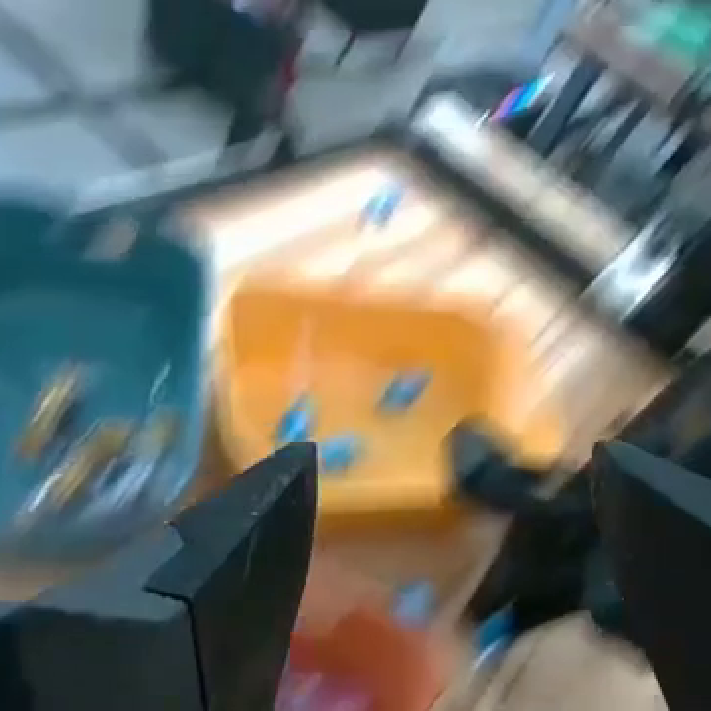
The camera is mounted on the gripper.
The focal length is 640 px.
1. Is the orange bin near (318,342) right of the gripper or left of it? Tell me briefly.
Pretty sure it's left.
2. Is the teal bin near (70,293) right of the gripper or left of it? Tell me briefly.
Pretty sure it's left.
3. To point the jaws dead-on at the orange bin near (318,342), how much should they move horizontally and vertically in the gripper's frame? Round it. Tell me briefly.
It's 7 centimetres to the left and 8 centimetres down.
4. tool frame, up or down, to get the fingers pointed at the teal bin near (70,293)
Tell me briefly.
Go down.
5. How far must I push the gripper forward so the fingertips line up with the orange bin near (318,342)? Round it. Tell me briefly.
That'd be 33 centimetres.
